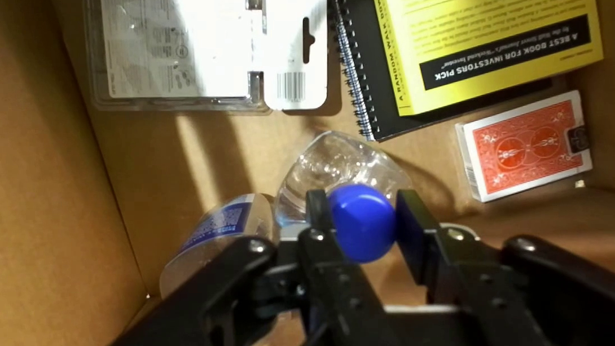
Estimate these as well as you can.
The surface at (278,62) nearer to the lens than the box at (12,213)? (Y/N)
N
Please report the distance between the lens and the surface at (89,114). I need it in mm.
Estimated at 322 mm.
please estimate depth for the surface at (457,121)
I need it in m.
Its depth is about 0.34 m.
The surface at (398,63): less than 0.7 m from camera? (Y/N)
Y
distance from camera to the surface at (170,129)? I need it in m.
Roughly 0.33 m from the viewpoint.
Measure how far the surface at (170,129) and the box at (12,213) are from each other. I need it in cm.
14 cm or so.
